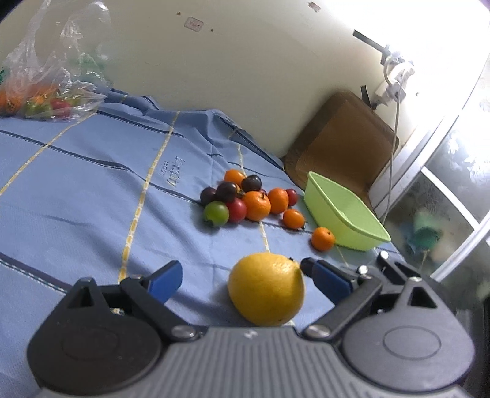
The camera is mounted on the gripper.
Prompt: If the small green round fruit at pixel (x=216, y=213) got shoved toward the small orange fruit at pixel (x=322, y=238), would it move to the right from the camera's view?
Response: Yes.

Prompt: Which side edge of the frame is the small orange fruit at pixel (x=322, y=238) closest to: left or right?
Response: Right.

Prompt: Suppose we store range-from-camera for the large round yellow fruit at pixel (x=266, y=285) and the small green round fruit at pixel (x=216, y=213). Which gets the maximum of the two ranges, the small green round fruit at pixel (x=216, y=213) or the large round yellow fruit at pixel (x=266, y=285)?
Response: The small green round fruit.

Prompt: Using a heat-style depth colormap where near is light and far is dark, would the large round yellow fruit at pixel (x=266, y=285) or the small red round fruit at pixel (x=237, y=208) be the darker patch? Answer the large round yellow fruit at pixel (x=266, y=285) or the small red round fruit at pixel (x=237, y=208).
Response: The small red round fruit.

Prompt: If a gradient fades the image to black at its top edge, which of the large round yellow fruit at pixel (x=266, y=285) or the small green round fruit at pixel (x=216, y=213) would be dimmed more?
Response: The small green round fruit.

